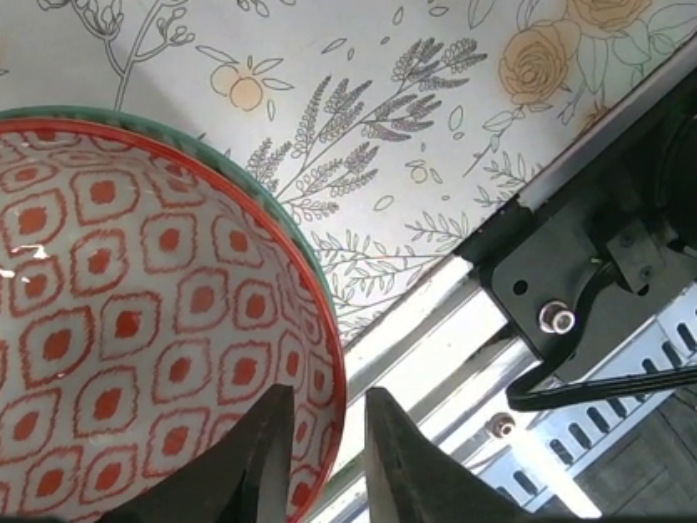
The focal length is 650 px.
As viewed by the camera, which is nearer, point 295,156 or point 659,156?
point 295,156

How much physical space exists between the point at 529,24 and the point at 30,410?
20.2 centimetres

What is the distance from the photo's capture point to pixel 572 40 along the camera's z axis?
24.1 centimetres

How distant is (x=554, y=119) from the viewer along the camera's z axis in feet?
0.813

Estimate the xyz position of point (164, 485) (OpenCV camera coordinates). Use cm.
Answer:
(-2.5, 3.1, 8.6)

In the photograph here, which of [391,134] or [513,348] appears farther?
[513,348]

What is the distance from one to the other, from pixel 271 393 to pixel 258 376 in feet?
0.098

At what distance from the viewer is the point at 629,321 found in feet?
0.890

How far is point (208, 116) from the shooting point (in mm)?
216

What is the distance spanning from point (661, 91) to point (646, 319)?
0.303 feet

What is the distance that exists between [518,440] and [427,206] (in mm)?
116

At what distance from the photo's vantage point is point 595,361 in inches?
10.74

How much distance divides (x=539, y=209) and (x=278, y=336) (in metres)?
0.134

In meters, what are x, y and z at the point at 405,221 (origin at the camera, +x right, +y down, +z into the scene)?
(0.021, -0.014, 0.243)

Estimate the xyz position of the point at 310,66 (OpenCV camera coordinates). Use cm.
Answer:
(-1.3, -6.4, 22.0)

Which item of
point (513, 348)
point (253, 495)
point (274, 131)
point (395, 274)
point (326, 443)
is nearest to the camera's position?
point (253, 495)

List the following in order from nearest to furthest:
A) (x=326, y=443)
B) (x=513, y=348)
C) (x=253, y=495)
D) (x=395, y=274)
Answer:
(x=253, y=495) < (x=326, y=443) < (x=395, y=274) < (x=513, y=348)

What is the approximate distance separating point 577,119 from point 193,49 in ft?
0.465

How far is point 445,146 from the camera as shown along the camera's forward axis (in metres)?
0.240

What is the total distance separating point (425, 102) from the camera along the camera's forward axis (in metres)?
0.233

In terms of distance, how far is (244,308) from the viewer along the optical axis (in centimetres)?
16.6

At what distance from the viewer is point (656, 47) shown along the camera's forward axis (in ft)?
0.822

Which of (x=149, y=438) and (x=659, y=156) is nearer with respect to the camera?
(x=149, y=438)
